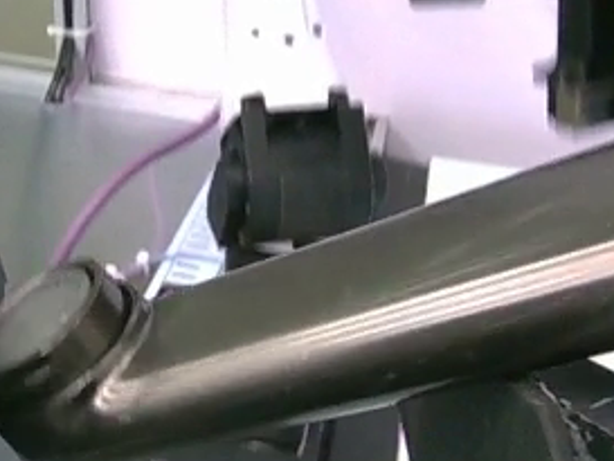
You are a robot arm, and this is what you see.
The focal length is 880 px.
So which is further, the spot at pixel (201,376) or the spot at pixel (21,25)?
the spot at pixel (21,25)
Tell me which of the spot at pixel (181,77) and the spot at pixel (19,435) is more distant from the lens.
the spot at pixel (181,77)
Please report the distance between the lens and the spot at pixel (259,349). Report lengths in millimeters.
110mm
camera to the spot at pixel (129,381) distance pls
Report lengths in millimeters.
115mm
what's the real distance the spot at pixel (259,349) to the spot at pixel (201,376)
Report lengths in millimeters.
9mm
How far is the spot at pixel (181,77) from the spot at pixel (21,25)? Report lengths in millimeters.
164mm
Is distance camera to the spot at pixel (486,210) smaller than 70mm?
no
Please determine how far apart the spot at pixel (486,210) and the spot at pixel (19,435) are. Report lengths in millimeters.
68mm
